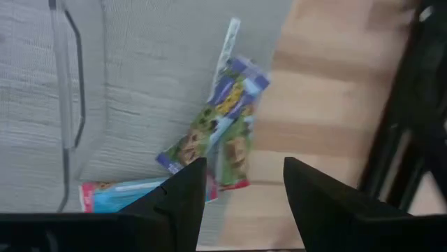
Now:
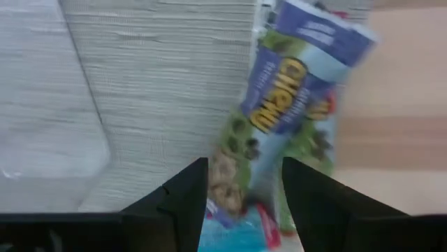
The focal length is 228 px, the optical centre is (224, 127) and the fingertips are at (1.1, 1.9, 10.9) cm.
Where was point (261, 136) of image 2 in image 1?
[218, 119]
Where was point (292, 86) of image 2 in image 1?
[237, 95]
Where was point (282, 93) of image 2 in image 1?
[233, 96]
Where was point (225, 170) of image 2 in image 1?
[195, 138]
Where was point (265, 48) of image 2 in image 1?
[228, 75]
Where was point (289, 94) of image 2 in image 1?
[236, 97]
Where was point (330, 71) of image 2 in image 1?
[253, 91]
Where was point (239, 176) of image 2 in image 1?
[202, 142]
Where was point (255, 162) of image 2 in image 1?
[213, 134]
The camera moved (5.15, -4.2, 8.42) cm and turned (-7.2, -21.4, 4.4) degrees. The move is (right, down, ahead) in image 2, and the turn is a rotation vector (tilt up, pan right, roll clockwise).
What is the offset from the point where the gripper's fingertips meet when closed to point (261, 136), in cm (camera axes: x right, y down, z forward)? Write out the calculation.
In image 1: (218, 119)
Lens distortion: small
Without the rotation = (218, 119) rotated by (7.2, 21.4, -4.4) degrees = (305, 85)
Disparity in y = 85 − 136 = -51 px
Pixels from centre = 85 − 127 = -42 px
Depth = (focal length × move down − pixels from centre × move ahead) ÷ disparity = (228 × (-4.2) − (-42) × 8.42) ÷ (-51) = (-957.6 − (-353.64)) ÷ (-51) = -603.96 ÷ (-51) = 11.8 cm
Right of the camera = (x − centre x) × depth ÷ focal length = (261 − 224) × 11.8 ÷ 228 = 1.9 cm
Down from the camera = (y − centre y) × depth ÷ focal length = (136 − 127) × 11.8 ÷ 228 = 0.5 cm
Offset = (right, down, depth) − fingertips = (1.9, 0.5, 11.8) − (1.1, 1.9, 10.9) = (0.8, -1.4, 0.9) cm
Between the fingers? maybe
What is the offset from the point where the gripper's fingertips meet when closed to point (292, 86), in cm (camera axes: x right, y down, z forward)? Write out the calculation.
In image 1: (237, 95)
Lens distortion: small
Without the rotation = (237, 95) rotated by (7.2, 21.4, -4.4) degrees = (326, 55)
Disparity in x = 326 − 292 = 34 px
Pixels from centre = 326 − 224 = 102 px
Depth = (focal length × move right − pixels from centre × move ahead) ÷ disparity = (228 × 5.15 − 102 × 8.42) ÷ 34 = (1174.2 − 858.84) ÷ 34 = 315.36 ÷ 34 = 9.3 cm
Right of the camera = (x − centre x) × depth ÷ focal length = (292 − 224) × 9.3 ÷ 228 = 2.8 cm
Down from the camera = (y − centre y) × depth ÷ focal length = (86 − 127) × 9.3 ÷ 228 = -1.7 cm
Offset = (right, down, depth) − fingertips = (2.8, -1.7, 9.3) − (1.1, 1.9, 10.9) = (1.7, -3.6, -1.6) cm
Between the fingers? no
